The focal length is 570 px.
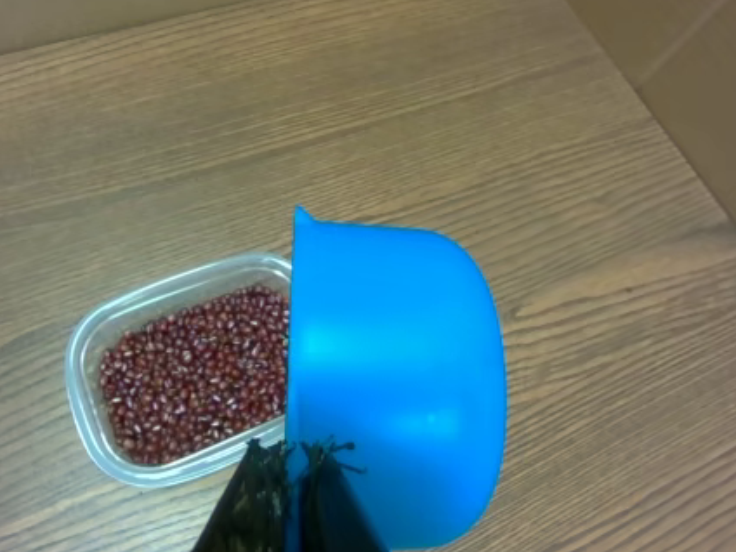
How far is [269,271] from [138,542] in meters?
0.20

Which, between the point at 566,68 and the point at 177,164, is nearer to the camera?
the point at 177,164

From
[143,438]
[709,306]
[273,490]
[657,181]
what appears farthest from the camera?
[657,181]

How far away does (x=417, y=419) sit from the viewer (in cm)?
9.5

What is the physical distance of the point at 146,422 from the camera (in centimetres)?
33.1

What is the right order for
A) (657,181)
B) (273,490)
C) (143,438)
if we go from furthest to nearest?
(657,181) → (143,438) → (273,490)

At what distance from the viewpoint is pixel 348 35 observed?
547 millimetres

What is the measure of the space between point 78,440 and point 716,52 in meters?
0.61

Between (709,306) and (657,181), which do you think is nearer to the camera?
(709,306)

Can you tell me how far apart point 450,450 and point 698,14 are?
572 mm

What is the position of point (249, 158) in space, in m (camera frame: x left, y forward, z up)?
(0.102, 0.471, 0.100)

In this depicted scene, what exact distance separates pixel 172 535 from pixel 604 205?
451 mm

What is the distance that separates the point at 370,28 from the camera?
0.56 m

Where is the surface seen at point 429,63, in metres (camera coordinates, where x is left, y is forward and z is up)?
(-0.058, 0.556, 0.207)

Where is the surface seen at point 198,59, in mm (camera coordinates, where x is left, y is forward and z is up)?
(155, 497, 197)

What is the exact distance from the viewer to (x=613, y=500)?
1.428 ft

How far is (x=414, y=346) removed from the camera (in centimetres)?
9.8

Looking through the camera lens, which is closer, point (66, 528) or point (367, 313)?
point (367, 313)

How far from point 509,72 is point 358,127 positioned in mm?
176

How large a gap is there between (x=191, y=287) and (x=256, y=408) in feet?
0.29

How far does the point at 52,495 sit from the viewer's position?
13.56 inches

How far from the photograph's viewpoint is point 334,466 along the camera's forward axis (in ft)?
0.28

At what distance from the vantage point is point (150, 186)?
0.44m
